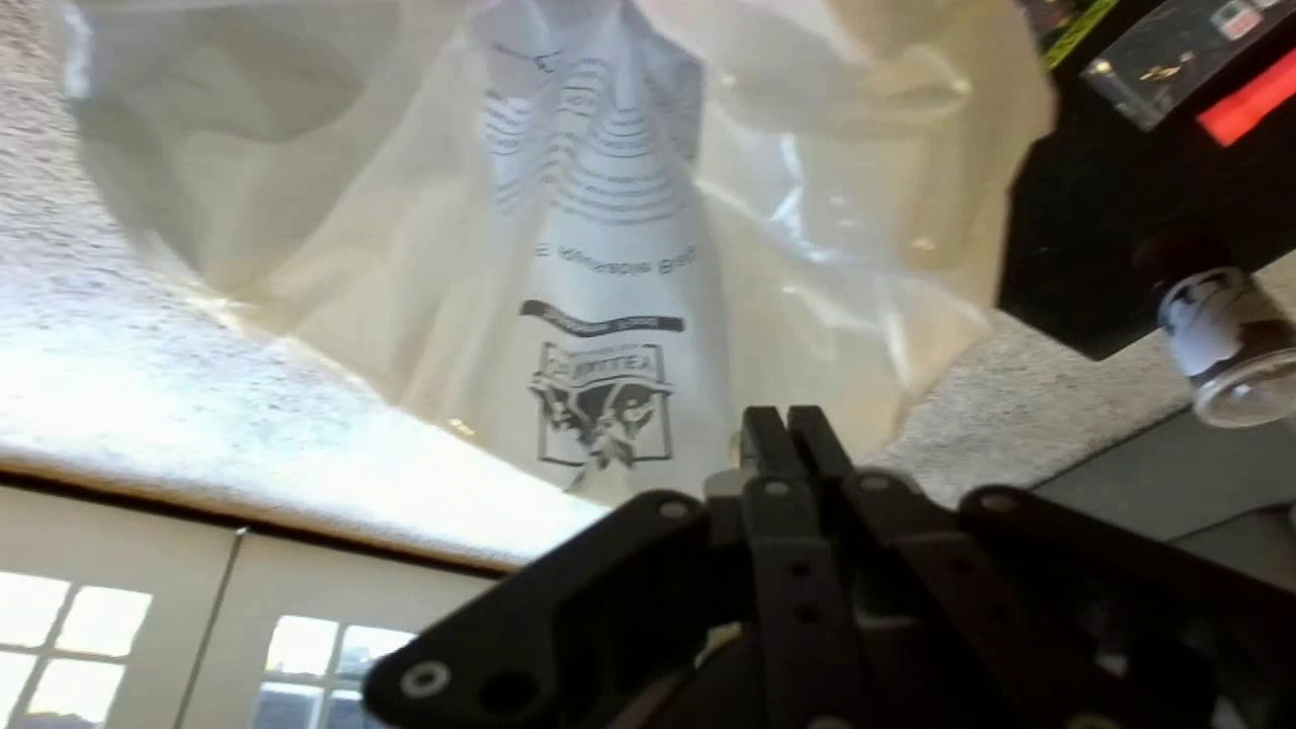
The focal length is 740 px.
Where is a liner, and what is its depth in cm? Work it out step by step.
Location: (839, 252)
Opposite edges: (142, 252), (1002, 252)
Size in pixels = 1002 - 142 = 860 px
True size ≈ 21.3 cm
Distance from the camera = focal length · true size / size in pixels = 740 · 21.3 / 860 = 18.3 cm
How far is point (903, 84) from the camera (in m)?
0.149
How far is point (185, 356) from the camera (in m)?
1.430
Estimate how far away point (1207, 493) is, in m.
1.527
